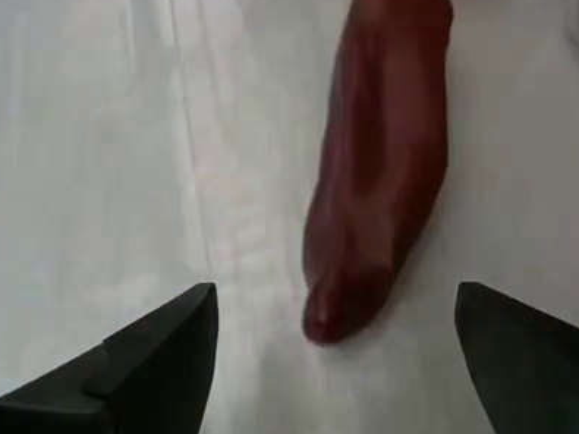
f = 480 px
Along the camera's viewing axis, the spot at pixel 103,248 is 0.169 metres out.
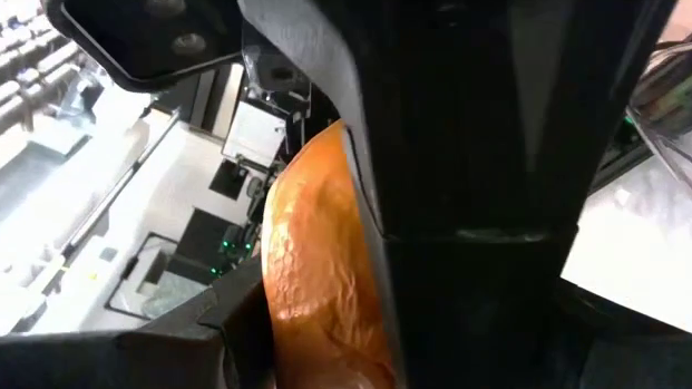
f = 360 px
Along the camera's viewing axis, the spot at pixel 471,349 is 0.060 metres out.
